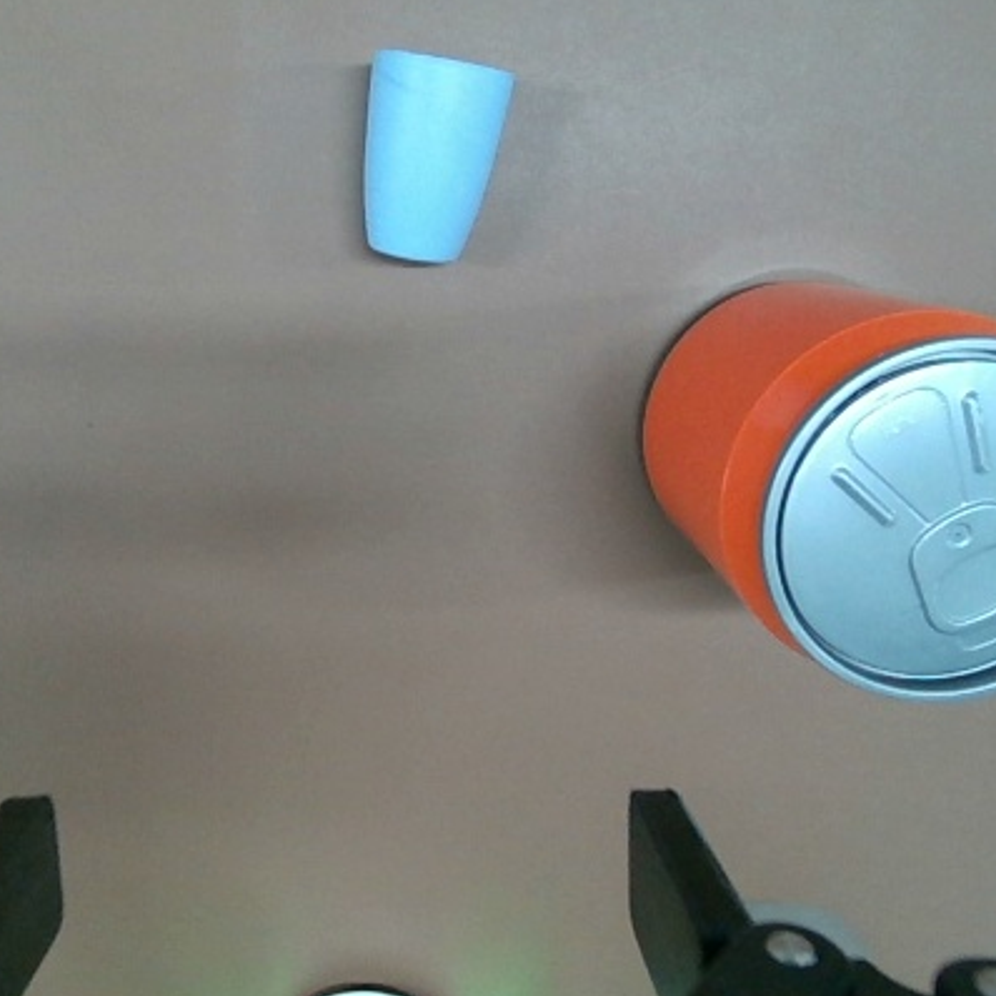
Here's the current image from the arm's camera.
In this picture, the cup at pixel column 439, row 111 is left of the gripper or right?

Right.

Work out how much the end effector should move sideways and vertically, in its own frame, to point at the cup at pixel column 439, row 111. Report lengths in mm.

Right 30 mm, up 198 mm.

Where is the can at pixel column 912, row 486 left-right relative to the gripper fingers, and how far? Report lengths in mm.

Right 230 mm.

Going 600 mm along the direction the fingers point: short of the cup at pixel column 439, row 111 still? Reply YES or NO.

NO.

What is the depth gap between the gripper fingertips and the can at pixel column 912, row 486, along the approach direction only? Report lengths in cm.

Around 25.4 cm.

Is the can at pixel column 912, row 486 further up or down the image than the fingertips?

Up.

